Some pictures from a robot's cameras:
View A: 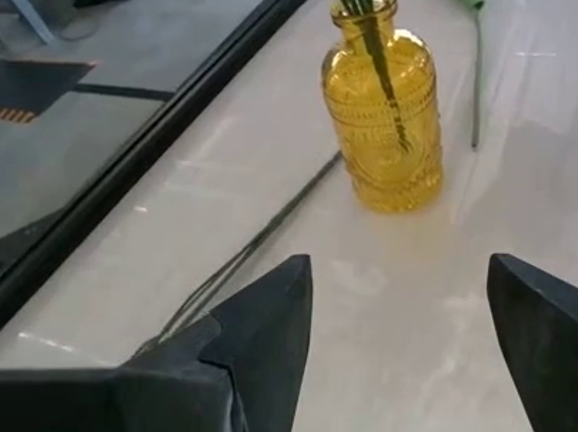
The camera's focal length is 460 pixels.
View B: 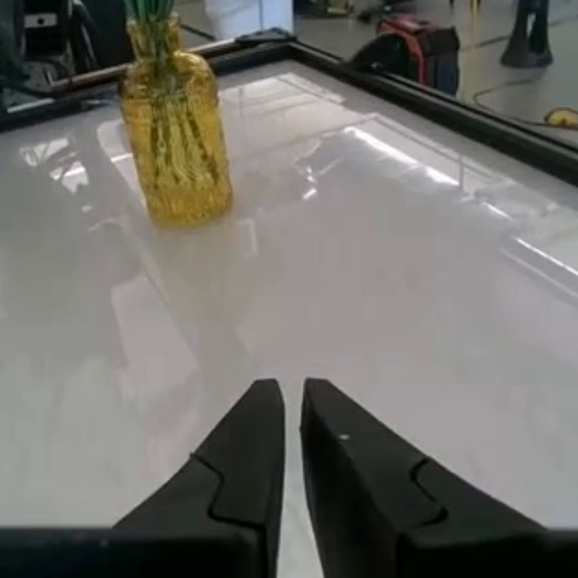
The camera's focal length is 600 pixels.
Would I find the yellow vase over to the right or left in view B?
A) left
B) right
A)
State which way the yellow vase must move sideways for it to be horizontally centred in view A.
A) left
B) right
A)
